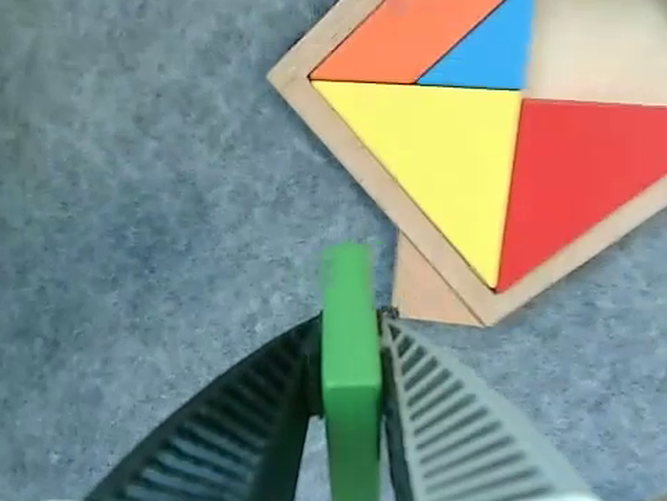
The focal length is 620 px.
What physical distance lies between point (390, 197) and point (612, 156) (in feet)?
0.239

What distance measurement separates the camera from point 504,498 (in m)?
0.080

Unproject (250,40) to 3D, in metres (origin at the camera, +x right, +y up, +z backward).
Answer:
(-0.028, 0.071, -0.214)

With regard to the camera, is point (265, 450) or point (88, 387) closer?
point (265, 450)

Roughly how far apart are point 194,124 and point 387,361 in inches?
5.75

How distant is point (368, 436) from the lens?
0.114 metres

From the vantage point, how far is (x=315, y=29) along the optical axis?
19.9 centimetres

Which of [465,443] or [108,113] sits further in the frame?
[108,113]

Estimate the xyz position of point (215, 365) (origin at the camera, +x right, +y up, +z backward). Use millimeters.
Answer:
(-49, -48, -264)

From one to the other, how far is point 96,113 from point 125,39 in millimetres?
30

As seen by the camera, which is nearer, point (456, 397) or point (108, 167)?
point (456, 397)

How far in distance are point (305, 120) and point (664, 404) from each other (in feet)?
0.559

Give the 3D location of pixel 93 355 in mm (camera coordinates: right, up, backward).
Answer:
(-103, -45, -274)

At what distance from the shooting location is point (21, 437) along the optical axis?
0.971 feet

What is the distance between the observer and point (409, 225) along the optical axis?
0.219 metres

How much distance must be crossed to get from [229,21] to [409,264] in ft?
0.342

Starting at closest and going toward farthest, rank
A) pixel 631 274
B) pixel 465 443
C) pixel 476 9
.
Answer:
pixel 465 443 < pixel 476 9 < pixel 631 274

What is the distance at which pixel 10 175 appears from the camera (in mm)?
250

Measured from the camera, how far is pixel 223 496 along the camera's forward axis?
0.085m

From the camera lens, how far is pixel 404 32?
194 millimetres

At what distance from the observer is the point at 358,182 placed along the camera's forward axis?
22.7 centimetres

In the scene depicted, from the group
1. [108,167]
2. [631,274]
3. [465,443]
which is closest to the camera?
[465,443]

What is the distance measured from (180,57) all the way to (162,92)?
0.015 meters
